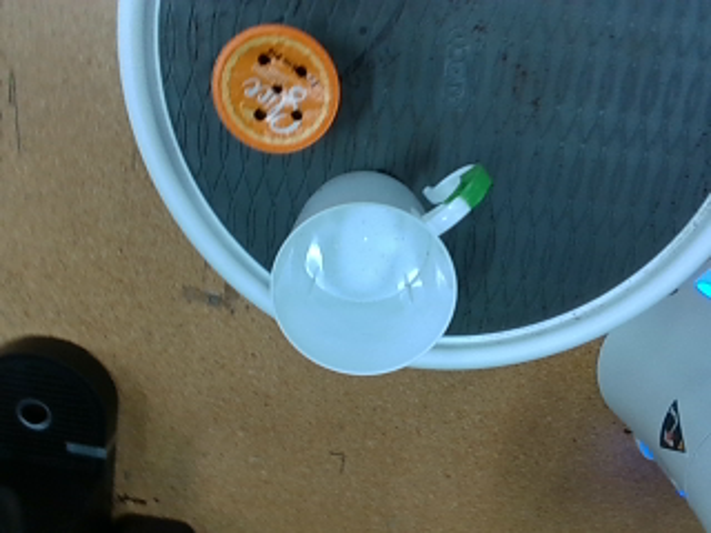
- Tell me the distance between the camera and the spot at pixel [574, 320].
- 348 mm
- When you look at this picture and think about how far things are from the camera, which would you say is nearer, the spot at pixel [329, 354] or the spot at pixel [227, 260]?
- The spot at pixel [329, 354]
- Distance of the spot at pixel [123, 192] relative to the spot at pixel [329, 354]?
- 307 mm
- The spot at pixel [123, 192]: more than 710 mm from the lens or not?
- Nope
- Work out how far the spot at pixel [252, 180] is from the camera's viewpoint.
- 331 mm
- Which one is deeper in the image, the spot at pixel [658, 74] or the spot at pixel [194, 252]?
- The spot at pixel [194, 252]
